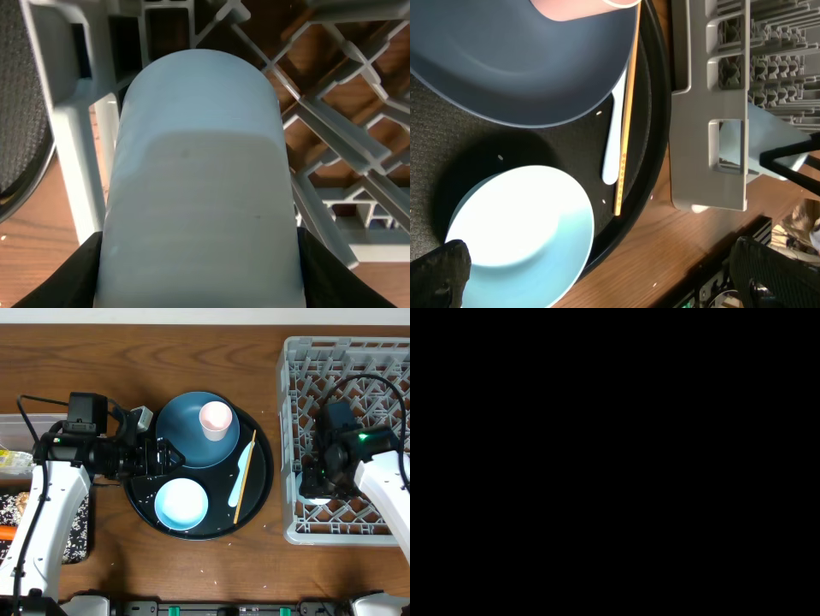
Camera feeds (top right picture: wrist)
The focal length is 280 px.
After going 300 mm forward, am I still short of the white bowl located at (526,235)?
no
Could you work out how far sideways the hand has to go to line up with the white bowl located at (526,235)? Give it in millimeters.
left: 67 mm
